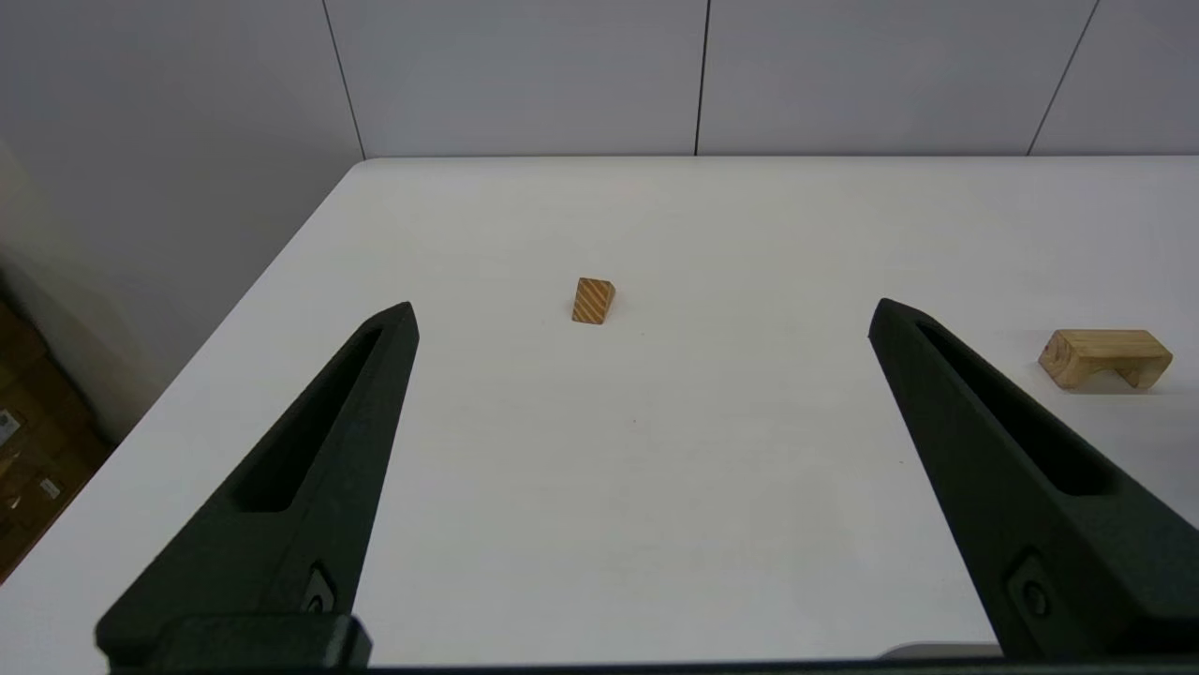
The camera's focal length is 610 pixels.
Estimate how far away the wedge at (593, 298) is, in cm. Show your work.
Actual size ≈ 3.6 cm
Edges: (589, 323), (598, 278)
Apparent size = sqrt((598 - 589)^2 + (323 - 278)^2) = 46 px
Depth = focal length * actual size / apparent size = 610 * 3.6 / 46 = 47.7 cm
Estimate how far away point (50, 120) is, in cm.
69.4
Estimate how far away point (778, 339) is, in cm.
44.9
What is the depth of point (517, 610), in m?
0.290
